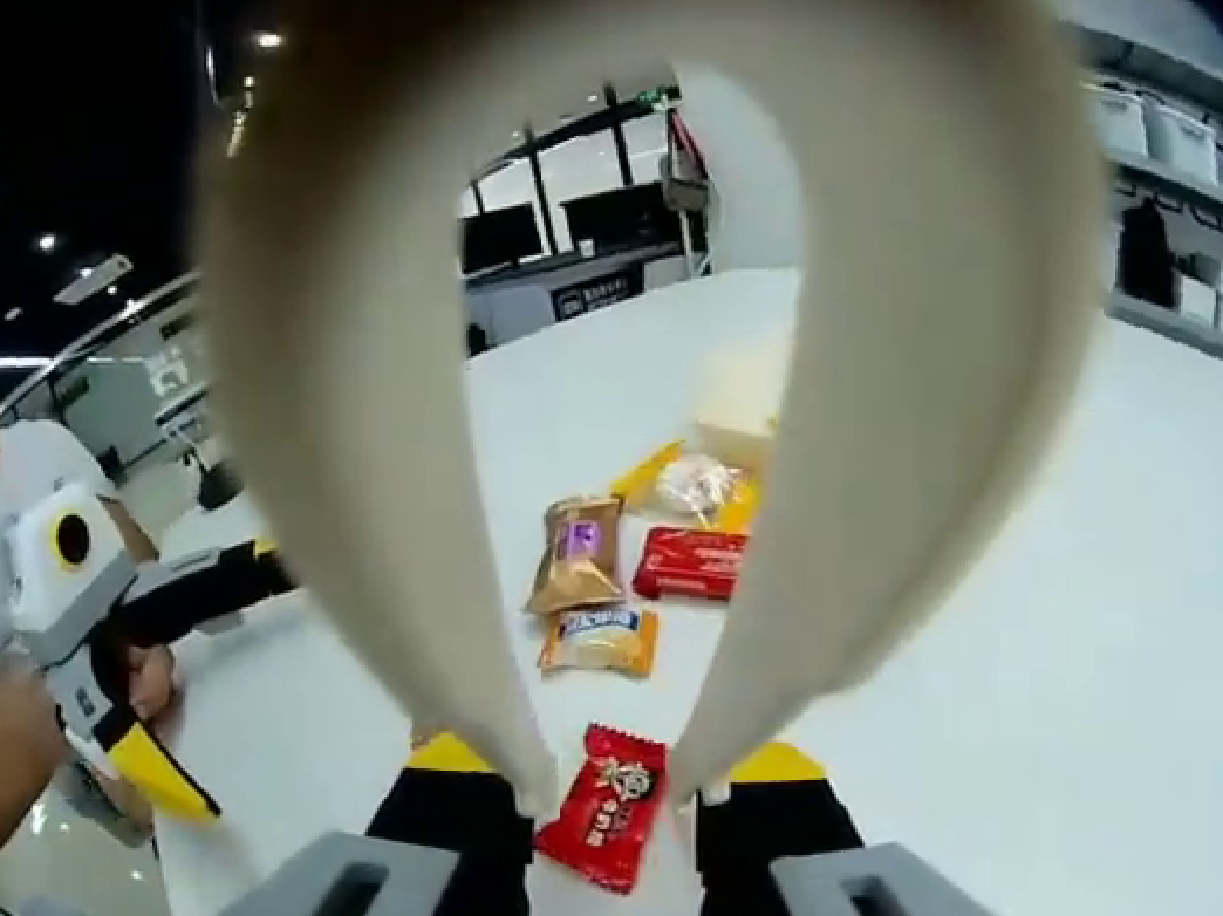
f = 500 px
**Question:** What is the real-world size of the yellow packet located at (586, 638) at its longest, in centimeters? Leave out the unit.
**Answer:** 3.9

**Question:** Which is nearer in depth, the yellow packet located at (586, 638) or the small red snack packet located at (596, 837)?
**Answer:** small red snack packet

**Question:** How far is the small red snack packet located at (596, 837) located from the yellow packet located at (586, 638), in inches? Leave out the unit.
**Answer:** 3.0

